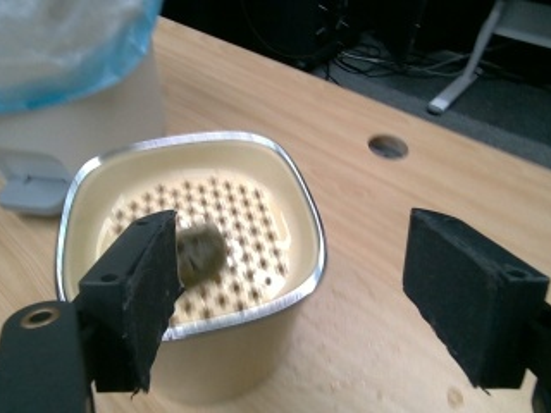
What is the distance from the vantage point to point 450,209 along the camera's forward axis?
0.403 meters

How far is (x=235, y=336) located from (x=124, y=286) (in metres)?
0.125

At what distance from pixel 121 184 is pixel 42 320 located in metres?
0.197

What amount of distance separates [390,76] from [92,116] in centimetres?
186.4

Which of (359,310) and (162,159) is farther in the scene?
(359,310)

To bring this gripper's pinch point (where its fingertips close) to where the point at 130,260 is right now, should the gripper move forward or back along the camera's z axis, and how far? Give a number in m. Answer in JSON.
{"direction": "back", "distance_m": 0.041}

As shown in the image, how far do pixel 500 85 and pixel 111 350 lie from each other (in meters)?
2.257

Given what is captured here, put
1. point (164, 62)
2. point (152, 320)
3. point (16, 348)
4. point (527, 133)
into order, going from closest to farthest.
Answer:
point (16, 348) → point (152, 320) → point (164, 62) → point (527, 133)

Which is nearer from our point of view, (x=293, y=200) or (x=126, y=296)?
(x=126, y=296)

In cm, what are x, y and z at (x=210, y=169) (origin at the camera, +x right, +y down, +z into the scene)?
(-4.7, -2.7, 26.8)

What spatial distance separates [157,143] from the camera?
253 millimetres

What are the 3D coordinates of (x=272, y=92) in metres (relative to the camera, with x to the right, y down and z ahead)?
(-0.004, -0.167, 0.547)

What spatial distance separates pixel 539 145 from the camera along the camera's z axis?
1581 millimetres

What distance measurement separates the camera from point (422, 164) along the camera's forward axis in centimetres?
44.9

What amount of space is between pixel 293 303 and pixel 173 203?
11.6 cm

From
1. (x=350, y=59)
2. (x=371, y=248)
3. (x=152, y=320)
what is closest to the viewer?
(x=152, y=320)

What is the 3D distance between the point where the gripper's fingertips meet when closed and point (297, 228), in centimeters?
11.4

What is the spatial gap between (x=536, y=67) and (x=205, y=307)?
2.306 metres

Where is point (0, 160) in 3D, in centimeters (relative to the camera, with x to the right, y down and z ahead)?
(-26.2, -4.4, 34.4)

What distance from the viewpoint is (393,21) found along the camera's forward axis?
181.2 cm

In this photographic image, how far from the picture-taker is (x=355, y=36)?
2.095m

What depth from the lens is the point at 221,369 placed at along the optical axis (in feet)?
0.685

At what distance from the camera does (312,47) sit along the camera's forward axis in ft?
5.950

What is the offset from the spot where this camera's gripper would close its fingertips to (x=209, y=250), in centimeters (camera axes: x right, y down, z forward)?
(-4.2, 1.8, 9.9)

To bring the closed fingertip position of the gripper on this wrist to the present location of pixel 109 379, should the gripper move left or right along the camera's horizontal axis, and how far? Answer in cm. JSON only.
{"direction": "left", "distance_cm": 3.5}

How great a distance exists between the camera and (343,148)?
0.464m

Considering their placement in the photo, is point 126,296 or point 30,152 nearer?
point 126,296
